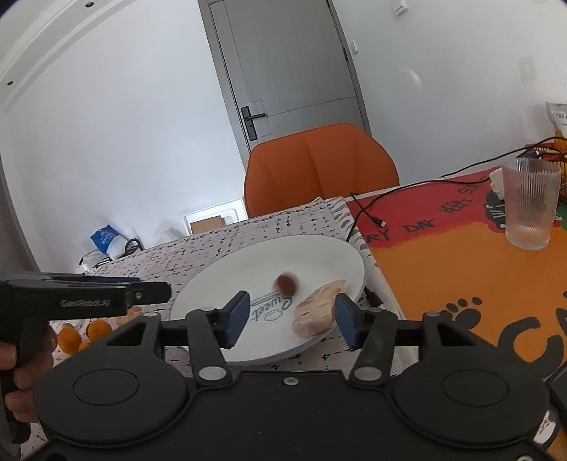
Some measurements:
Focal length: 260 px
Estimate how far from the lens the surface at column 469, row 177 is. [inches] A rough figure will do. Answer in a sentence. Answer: Measured from the camera, the surface at column 469, row 177 is 20 inches away.
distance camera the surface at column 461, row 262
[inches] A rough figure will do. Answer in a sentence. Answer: The surface at column 461, row 262 appears at a camera distance of 10 inches.
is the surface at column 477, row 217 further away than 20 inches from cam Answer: No.
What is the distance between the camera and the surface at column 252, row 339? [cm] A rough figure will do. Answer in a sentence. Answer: The surface at column 252, row 339 has a depth from the camera of 24 centimetres.
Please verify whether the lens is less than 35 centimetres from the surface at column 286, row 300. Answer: Yes.
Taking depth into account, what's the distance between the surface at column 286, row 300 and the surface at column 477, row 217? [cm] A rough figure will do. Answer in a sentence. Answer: From the surface at column 286, row 300 to the surface at column 477, row 217 it is 32 centimetres.
